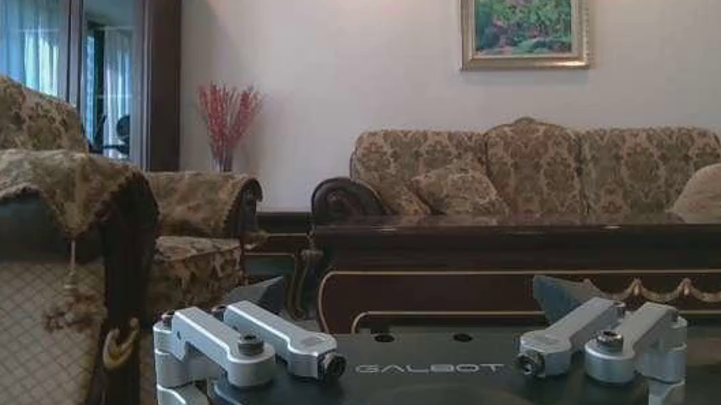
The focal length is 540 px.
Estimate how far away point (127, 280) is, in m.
1.157
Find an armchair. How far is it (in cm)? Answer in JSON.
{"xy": [64, 269], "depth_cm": 106.1}
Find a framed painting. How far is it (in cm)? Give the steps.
Position in the image: (522, 14)
Edges: (462, 19), (586, 16)
Span in pixels = √((586 - 462)² + (19 - 16)²) = 124 px
Real span ≈ 76.4 cm
Distance = focal length · real span / span in pixels = 540 · 76.4 / 124 = 332.7 cm
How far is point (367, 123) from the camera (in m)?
3.350
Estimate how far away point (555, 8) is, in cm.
332.0
